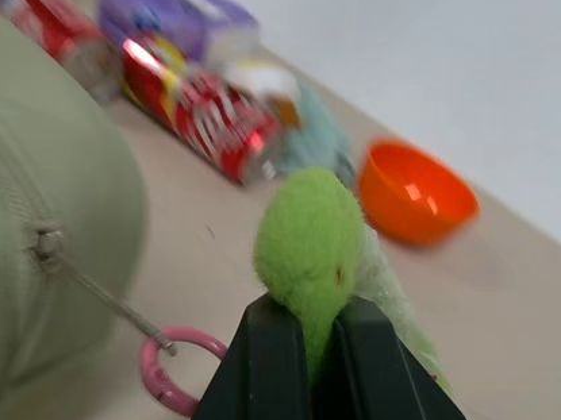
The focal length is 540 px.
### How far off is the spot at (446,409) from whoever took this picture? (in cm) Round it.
7 cm

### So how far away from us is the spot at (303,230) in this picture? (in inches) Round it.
3 in

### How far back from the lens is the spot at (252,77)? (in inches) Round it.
18 in

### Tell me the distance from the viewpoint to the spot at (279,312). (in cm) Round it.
8 cm

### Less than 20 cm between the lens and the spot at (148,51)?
No

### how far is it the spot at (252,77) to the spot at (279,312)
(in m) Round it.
0.39 m

